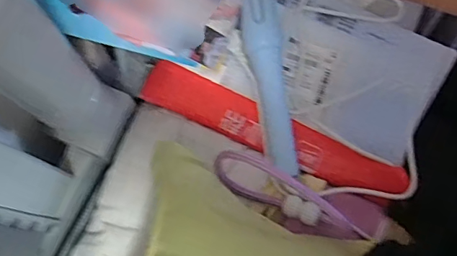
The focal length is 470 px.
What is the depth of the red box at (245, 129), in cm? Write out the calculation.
Endpoints: (149, 77), (404, 192)
True span ≈ 35.6 cm
Apparent span = √((404 − 149)² + (192 − 77)²) = 280 px
Distance from the camera = focal length × true span / apparent span = 470 × 35.6 / 280 = 59.8 cm
